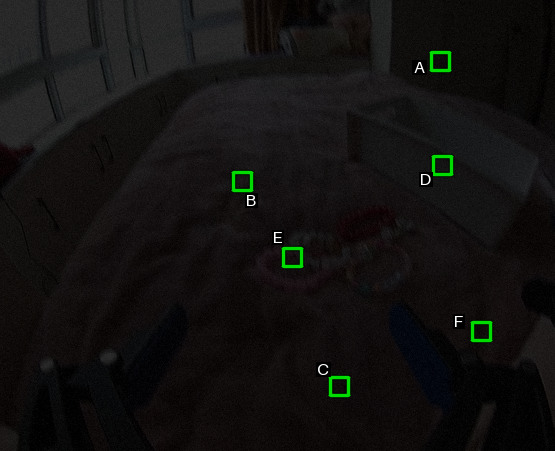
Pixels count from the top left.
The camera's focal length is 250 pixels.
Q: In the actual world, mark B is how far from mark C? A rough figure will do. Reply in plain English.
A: I get 30 centimeters.
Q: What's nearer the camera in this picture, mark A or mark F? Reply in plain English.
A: mark F
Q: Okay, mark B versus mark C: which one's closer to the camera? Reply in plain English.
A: Mark C, I think.
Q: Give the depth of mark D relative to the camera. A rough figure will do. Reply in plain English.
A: Estimated at 26 centimeters.
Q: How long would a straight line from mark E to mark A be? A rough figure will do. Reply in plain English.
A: The distance is about 180 centimeters.
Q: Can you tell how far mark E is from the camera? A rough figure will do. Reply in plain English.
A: About 27 centimeters.
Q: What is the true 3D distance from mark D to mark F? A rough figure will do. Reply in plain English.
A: About 21 centimeters apart.
